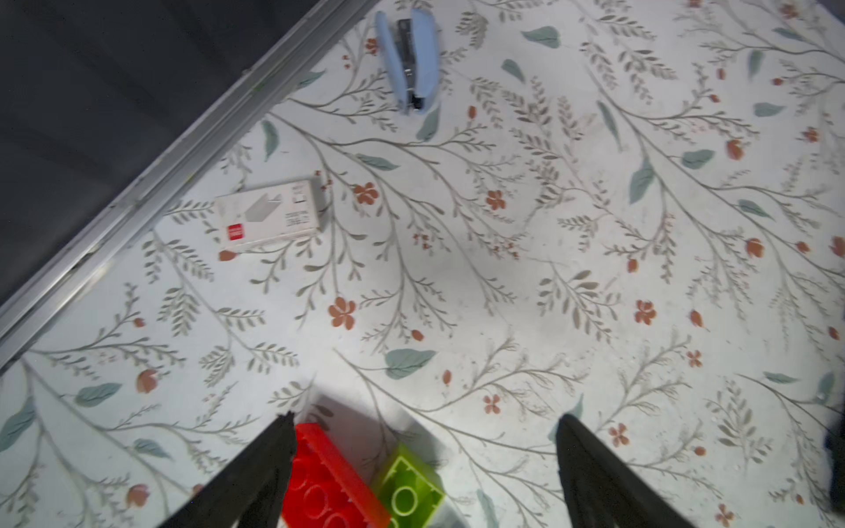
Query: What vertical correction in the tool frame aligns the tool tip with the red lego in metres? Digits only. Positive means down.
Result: 0.076
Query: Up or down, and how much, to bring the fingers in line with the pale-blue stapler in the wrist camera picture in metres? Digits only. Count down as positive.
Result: -0.116
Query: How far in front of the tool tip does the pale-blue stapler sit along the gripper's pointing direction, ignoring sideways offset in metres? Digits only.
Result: 0.168
